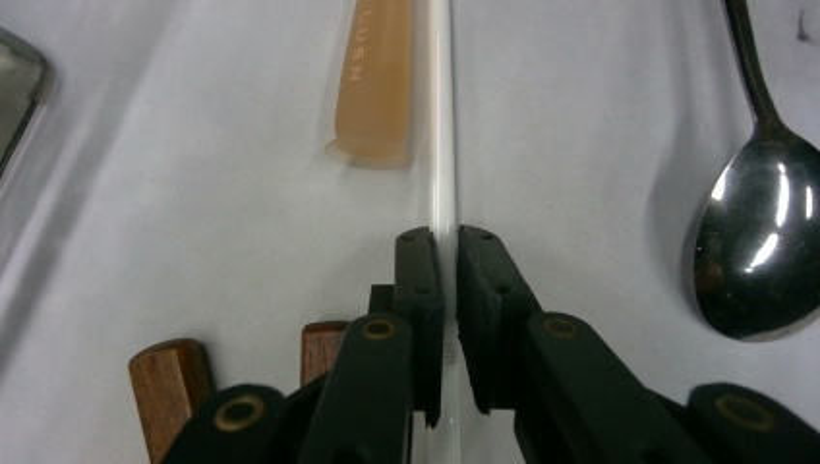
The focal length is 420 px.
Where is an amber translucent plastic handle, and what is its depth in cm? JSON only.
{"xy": [376, 87], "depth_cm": 10.5}
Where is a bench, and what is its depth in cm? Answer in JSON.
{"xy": [194, 194], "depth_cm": 11.7}
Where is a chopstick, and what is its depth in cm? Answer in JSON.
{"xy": [443, 145], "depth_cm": 11.4}
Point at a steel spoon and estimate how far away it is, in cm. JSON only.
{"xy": [764, 242], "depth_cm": 9.7}
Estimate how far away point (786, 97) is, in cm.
11.5
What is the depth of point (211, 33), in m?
0.123
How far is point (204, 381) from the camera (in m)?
0.105
